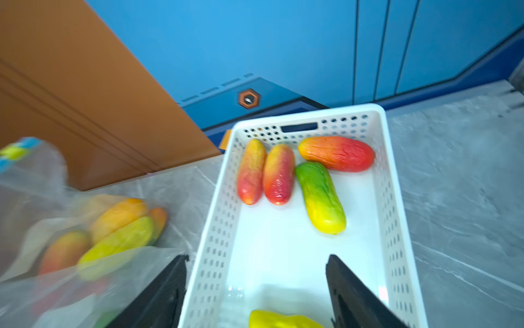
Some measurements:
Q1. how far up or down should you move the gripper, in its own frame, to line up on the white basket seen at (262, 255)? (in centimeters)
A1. 18.4 cm down

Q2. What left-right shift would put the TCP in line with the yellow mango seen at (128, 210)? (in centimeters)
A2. 25.3 cm left

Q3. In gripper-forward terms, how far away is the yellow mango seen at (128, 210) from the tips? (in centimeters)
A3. 21.6 cm

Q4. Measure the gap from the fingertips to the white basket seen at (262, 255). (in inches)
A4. 9.3 in

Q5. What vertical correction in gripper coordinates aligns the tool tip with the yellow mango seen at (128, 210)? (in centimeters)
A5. 15.3 cm down

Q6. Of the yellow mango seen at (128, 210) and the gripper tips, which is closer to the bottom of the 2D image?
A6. the gripper tips

